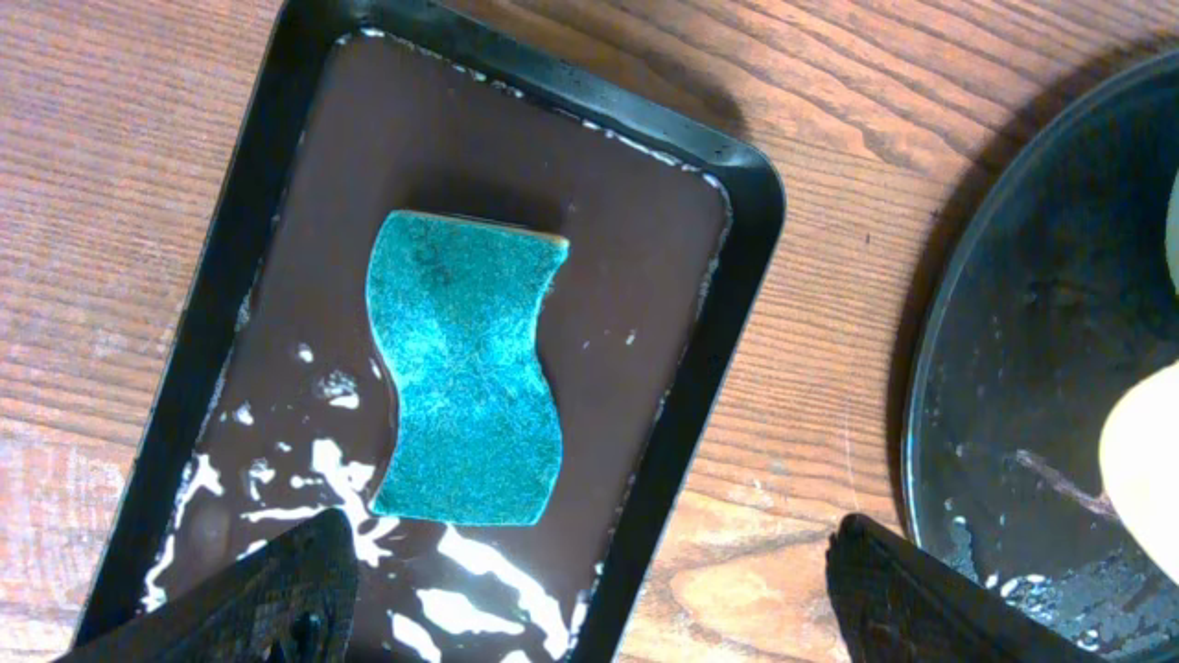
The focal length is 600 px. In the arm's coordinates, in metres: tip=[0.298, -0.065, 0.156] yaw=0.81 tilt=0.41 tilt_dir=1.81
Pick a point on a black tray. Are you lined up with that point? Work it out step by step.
Black tray: pixel (194, 374)
Spot straight below the gripper: (507, 378)
Gap right in the image ≈ -0.112 m
Gap up in the image ≈ 0.003 m
Image right, in the arm's axes = (cos(yaw), sin(yaw)) = (cos(0.81), sin(0.81)) = (0.689, 0.724)
Image up, in the arm's axes = (-sin(yaw), cos(yaw)) = (-0.724, 0.689)
Move = gap right · image right + gap up · image up = -0.112 · (0.689, 0.724) + 0.003 · (-0.724, 0.689) = (-0.079, -0.079) m
Goal = tip + move = (0.298, -0.065) + (-0.079, -0.079) = (0.219, -0.144) m
Distance to move = √((-0.079)² + (-0.079)²) = 0.112 m
Lined up (within 0.02 m)? 0.112 ≥ 0.02, so no
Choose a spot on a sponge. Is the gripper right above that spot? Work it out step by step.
Sponge: pixel (461, 269)
Spot straight below the gripper: (507, 378)
Gap right in the image ≈ -0.017 m
Gap up in the image ≈ 0.041 m
Image right, in the arm's axes = (cos(yaw), sin(yaw)) = (cos(0.81), sin(0.81)) = (0.689, 0.724)
Image up, in the arm's axes = (-sin(yaw), cos(yaw)) = (-0.724, 0.689)
Move = gap right · image right + gap up · image up = -0.017 · (0.689, 0.724) + 0.041 · (-0.724, 0.689) = (-0.041, 0.016) m
Goal = tip + move = (0.298, -0.065) + (-0.041, 0.016) = (0.257, -0.049) m
Distance to move = √((-0.041)² + 0.016²) = 0.044 m
Lined up (within 0.02 m)? 0.044 ≥ 0.02, so no
